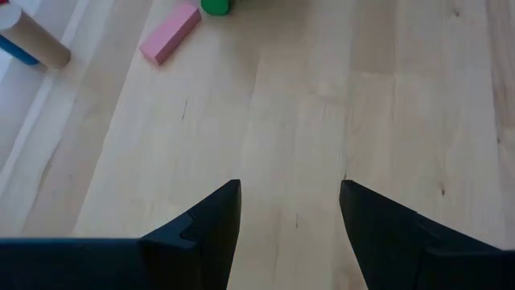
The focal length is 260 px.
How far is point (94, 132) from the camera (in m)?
0.26
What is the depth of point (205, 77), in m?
0.27
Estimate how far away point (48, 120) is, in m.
0.27
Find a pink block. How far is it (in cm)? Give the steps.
Location: (166, 36)
Edges: (161, 23), (180, 41)
Apparent size = √((180 - 161)² + (41 - 23)²) = 26 px
Real size ≈ 2.7 cm
Depth = focal length · real size / apparent size = 260 · 2.7 / 26 = 27.0 cm
